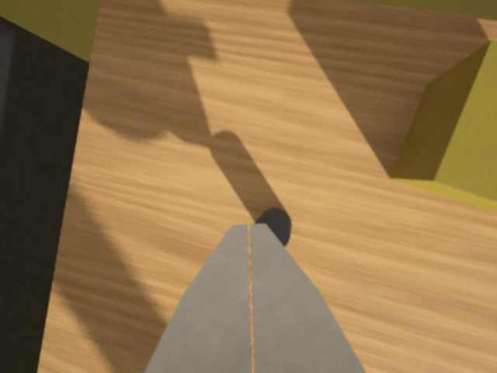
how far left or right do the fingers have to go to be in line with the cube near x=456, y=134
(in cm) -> 7.1 cm right
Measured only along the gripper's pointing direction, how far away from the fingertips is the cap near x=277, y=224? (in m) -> 0.007 m
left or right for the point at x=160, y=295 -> left
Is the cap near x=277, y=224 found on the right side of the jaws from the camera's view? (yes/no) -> yes
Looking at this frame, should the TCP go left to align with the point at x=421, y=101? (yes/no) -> no
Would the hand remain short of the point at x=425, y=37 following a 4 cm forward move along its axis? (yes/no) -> yes
